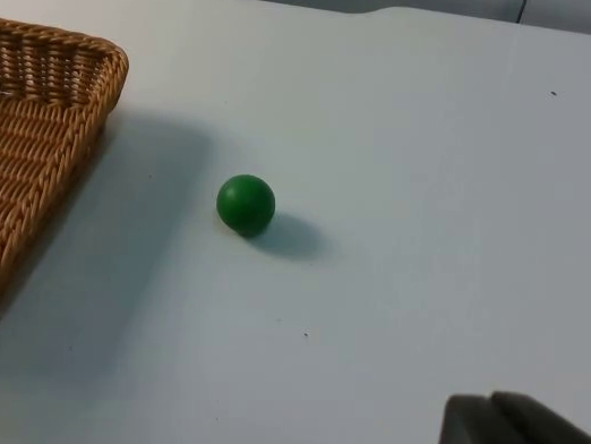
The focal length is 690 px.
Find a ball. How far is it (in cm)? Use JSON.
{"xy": [243, 205], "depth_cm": 48.6}
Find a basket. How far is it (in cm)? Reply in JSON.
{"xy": [79, 122], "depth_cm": 51.5}
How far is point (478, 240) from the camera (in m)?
0.511
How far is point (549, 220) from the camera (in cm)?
52.6
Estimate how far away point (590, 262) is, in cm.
49.8
